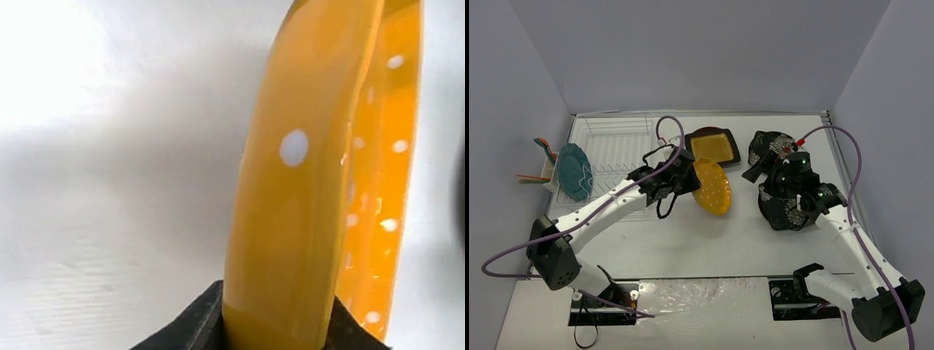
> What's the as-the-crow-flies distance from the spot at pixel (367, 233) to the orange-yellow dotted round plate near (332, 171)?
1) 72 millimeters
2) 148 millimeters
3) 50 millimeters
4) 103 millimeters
2
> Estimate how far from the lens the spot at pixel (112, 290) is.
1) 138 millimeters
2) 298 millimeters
2
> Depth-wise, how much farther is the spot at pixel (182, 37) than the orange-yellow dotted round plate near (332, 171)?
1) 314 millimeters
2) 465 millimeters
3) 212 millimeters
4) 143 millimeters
3
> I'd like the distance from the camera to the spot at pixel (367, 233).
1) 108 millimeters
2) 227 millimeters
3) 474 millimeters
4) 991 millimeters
2
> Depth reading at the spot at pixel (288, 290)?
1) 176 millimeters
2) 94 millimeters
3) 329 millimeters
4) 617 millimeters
2
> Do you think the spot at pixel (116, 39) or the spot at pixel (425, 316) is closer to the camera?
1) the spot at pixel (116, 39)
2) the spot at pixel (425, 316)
1
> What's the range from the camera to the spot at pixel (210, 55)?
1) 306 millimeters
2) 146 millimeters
1
